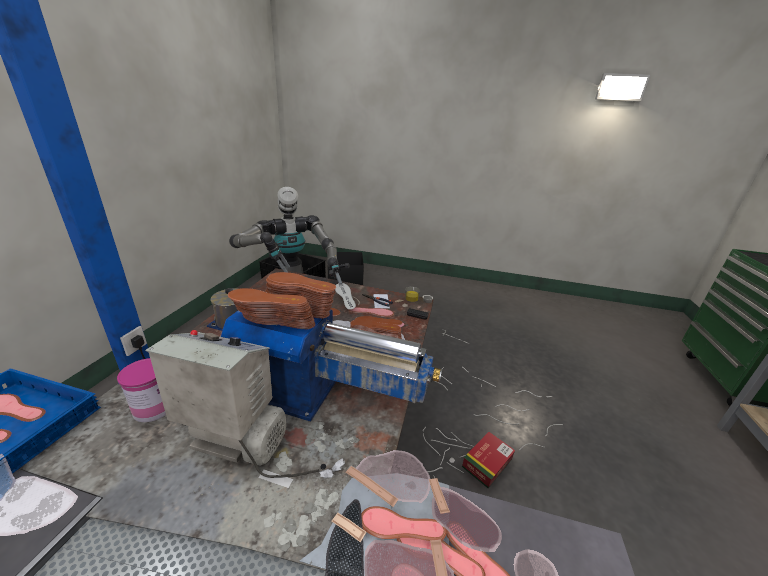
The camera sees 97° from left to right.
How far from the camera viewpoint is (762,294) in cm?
221.9

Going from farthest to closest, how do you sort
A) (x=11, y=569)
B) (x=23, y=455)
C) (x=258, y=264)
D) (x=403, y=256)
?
(x=403, y=256) > (x=258, y=264) > (x=23, y=455) > (x=11, y=569)

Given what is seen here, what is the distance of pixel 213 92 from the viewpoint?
2.873m

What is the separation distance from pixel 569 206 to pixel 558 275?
2.534 ft

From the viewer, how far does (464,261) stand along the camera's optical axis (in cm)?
404.8

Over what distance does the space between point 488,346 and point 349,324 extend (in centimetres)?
160.9

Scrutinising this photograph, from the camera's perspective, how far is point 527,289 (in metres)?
3.970

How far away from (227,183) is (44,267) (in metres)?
1.633

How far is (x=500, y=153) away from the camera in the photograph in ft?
11.370

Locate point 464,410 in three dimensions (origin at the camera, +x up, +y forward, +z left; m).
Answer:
(-0.814, 2.277, -0.535)

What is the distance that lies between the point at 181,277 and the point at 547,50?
3728mm

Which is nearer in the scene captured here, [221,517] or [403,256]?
[221,517]

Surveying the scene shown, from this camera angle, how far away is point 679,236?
339.1cm

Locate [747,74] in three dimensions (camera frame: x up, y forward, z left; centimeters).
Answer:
(173.2, 278.0, -294.9)

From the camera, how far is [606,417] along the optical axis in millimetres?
2293

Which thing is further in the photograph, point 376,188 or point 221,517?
point 376,188

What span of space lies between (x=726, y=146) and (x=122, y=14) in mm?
4703

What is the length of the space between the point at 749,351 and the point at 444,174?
9.193 ft

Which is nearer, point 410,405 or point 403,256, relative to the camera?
point 410,405

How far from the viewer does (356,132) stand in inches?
146.53

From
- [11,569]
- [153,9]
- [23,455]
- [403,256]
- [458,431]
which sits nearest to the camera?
[11,569]

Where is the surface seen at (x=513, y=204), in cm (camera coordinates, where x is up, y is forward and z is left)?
(88.8, 364.3, -137.7)

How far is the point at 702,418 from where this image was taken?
2.335m
